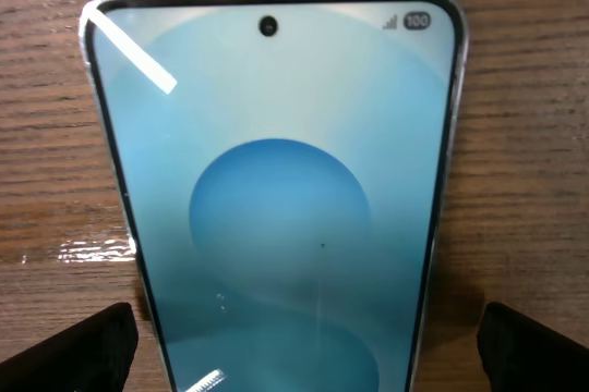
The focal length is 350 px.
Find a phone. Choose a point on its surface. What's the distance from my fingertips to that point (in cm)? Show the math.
Where the fingertips would meet: pixel (307, 321), depth ≈ 9.5 cm
Phone: pixel (279, 102), depth ≈ 7.3 cm
Ahead = object depth − fingertip depth = 7.3 − 9.5 = -2.2 cm
Right of the fingertips ≈ -0.5 cm
Down from the fingertips ≈ -5.3 cm
Distance = √(ahead² + right² + down²) = √((-2.2)² + (-0.5)² + (-5.3)²) = 5.8 cm
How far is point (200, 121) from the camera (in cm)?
7.5
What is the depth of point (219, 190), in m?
0.081
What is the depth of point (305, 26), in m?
0.067
